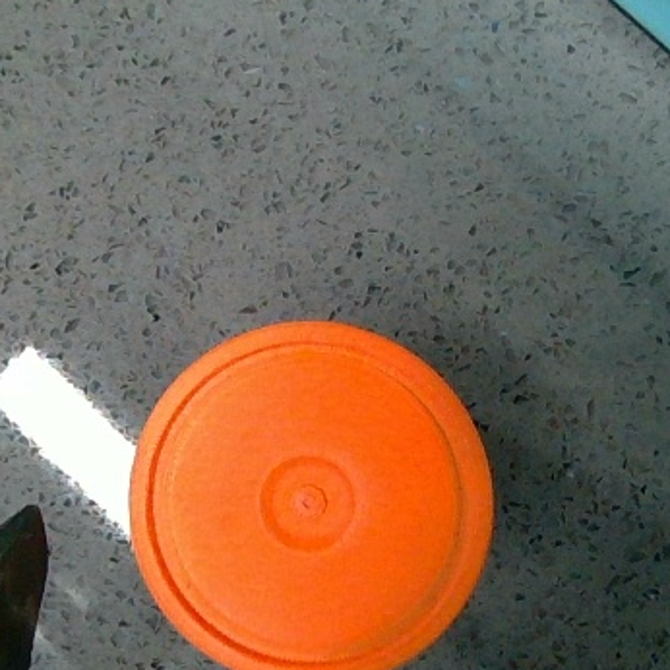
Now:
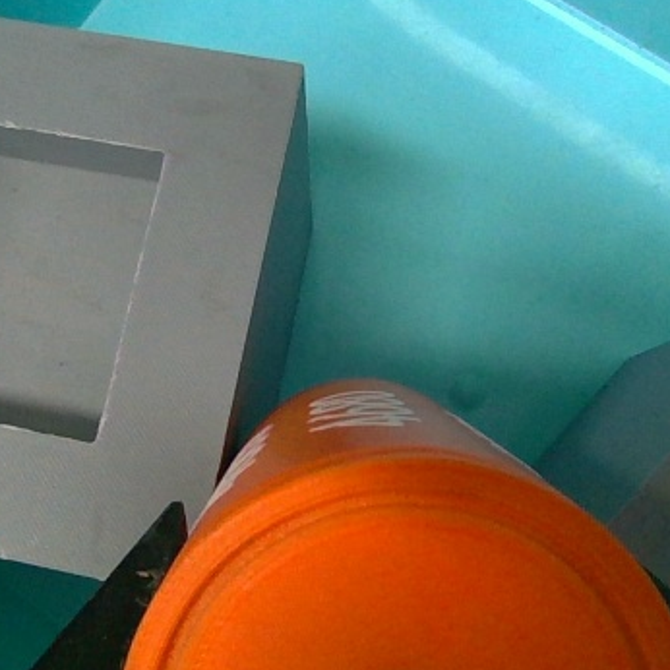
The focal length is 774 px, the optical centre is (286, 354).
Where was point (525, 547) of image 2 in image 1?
moved
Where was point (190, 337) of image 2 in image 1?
out of view
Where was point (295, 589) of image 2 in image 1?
moved
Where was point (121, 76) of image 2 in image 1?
out of view
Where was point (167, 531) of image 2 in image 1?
on the gripper
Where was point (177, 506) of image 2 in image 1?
on the gripper
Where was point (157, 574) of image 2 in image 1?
on the gripper
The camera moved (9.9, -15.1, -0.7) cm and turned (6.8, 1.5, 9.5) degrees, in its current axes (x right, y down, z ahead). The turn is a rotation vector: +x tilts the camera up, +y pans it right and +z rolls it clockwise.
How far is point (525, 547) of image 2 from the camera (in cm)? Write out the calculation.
Same point in image 1: it moved, so can't triangulate
Depth ≈ 6.0 cm
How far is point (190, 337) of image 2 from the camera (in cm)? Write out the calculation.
Same point in image 1: out of view, so can't triangulate
Depth ≈ 12.2 cm
